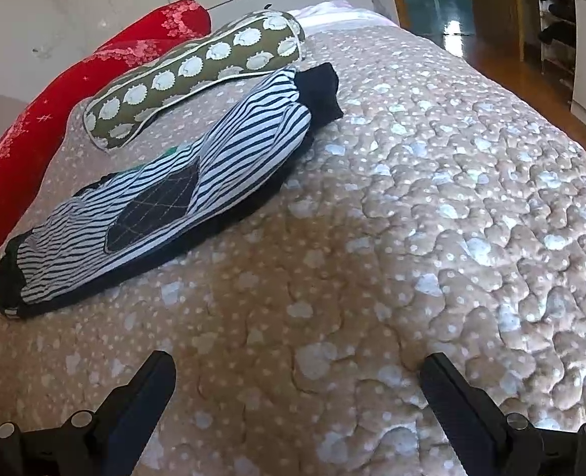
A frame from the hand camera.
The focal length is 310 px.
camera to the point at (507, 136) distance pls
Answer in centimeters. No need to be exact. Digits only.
19

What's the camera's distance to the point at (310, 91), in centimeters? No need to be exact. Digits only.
19

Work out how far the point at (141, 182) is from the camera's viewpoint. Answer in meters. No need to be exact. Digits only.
0.27

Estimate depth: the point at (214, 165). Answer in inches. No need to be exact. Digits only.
8

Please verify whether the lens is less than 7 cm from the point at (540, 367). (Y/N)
N

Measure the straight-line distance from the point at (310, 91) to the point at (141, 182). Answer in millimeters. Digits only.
179

